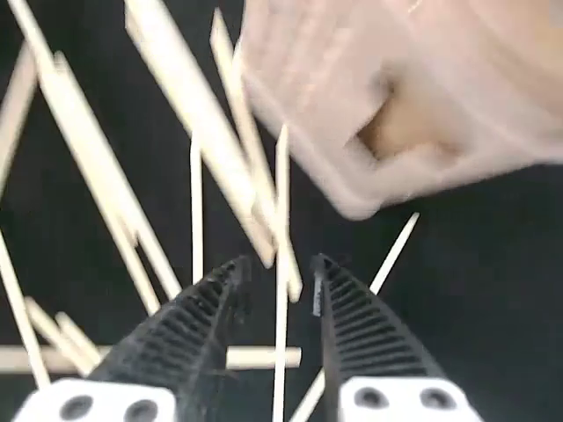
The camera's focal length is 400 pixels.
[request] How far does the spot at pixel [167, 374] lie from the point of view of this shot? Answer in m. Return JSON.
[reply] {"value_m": 0.08}
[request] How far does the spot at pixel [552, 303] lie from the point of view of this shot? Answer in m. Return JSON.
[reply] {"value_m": 0.28}
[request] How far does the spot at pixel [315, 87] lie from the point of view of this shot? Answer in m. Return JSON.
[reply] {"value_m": 0.21}
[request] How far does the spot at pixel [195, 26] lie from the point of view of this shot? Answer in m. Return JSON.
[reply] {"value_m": 0.26}
